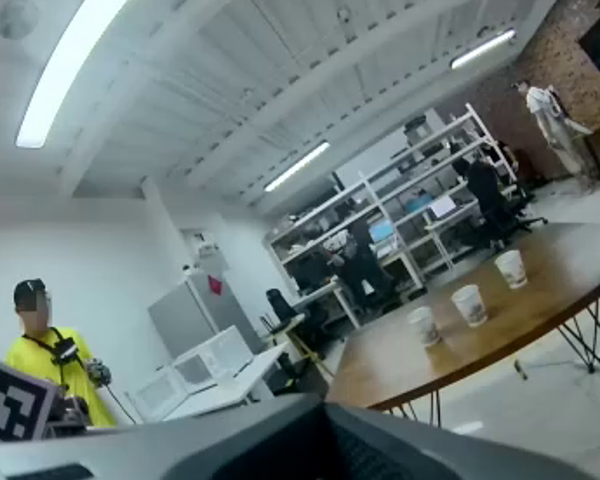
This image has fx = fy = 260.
Question: Please give distance of the point at x=506, y=355 from the cups near x=470, y=306. If it isn't there, say "not visible".
Answer: 0.16 m

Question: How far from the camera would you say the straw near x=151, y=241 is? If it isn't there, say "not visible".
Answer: not visible

